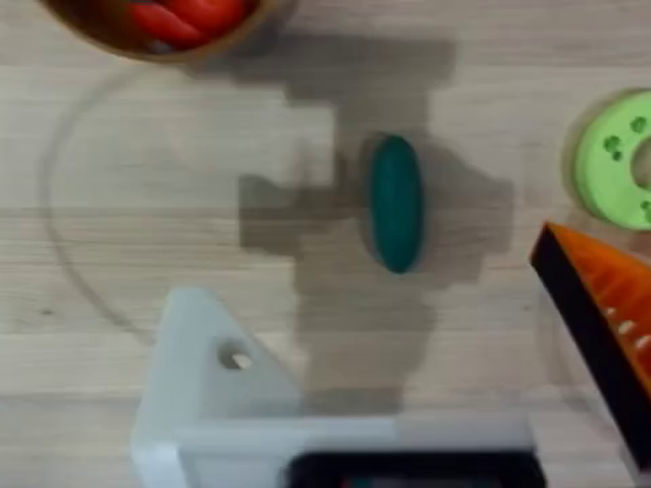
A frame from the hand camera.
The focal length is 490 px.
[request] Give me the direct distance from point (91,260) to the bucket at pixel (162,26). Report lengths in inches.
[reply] 6.5
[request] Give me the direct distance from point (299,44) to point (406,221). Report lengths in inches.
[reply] 5.6
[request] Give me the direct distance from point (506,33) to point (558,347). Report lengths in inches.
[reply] 8.7
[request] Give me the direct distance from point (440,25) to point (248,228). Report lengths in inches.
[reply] 7.5
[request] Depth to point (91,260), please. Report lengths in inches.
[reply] 13.2
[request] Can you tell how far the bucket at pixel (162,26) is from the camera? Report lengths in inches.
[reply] 10.5
